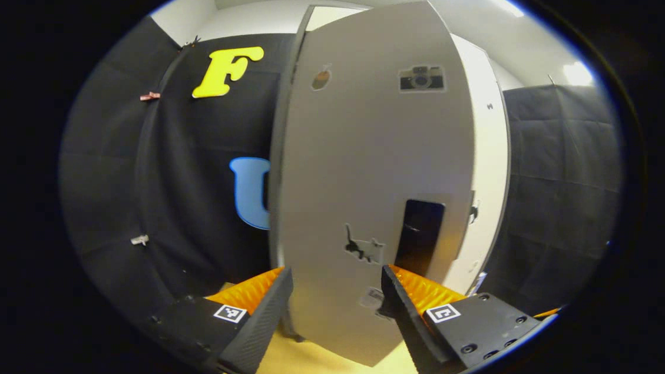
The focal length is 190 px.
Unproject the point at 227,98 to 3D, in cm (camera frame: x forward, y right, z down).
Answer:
(61.0, -44.0, -41.1)

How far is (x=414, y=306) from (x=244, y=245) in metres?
0.776

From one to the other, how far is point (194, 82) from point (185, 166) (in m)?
0.455

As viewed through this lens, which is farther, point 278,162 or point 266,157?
point 266,157

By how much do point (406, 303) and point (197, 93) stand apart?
0.984 meters

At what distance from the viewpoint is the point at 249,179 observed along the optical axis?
66.9 centimetres

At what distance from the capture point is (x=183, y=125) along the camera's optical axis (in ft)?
1.919

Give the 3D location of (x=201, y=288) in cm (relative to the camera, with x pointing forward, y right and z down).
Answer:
(66.7, -69.7, 61.6)

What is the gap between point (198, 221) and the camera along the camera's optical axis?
2.102 feet

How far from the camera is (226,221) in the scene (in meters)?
0.670

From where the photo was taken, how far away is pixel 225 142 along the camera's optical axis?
2.084 ft

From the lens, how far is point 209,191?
64.4 centimetres

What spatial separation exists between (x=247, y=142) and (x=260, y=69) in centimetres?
37.5

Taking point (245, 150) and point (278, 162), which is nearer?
point (278, 162)

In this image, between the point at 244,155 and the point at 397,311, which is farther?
the point at 244,155

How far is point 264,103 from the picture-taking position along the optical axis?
25.17 inches

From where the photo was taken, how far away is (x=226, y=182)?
25.79 inches
